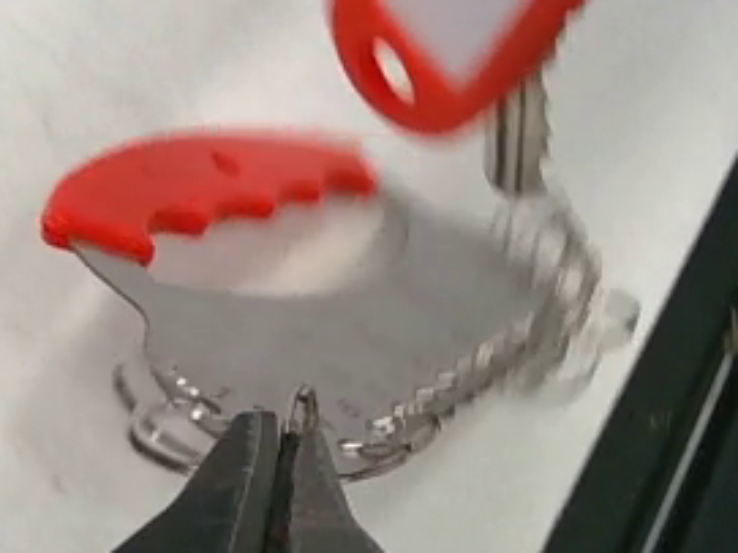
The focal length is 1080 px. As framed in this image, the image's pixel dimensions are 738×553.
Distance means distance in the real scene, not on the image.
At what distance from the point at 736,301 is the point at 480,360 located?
114 millimetres

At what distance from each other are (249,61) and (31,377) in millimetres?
105

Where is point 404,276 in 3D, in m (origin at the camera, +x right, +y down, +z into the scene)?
(0.008, 0.000, 0.256)

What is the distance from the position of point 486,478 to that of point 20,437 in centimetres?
11.3

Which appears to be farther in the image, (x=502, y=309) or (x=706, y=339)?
(x=706, y=339)

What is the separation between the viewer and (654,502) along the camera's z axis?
0.281 metres

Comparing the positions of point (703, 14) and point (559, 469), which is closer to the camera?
point (559, 469)

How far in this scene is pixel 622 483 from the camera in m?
0.279

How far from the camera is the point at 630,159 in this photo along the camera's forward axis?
1.045 ft

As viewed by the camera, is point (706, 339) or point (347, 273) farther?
point (706, 339)

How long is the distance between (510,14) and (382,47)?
24 mm

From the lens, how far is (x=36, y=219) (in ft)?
0.845

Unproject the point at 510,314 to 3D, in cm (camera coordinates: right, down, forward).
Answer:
(3.2, 0.9, 24.9)

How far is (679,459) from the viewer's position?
289mm

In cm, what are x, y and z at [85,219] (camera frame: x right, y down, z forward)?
(-5.1, -1.0, 19.2)

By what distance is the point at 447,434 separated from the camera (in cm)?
26.9

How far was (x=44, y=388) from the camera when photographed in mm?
243

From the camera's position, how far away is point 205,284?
0.746 ft

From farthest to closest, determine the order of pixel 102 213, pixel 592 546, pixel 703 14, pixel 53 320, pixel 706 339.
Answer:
1. pixel 703 14
2. pixel 706 339
3. pixel 592 546
4. pixel 53 320
5. pixel 102 213

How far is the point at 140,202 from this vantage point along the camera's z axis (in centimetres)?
20.3

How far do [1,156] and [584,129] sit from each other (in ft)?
0.537

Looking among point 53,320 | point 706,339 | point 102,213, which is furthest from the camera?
point 706,339

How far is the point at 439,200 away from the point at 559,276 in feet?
0.147
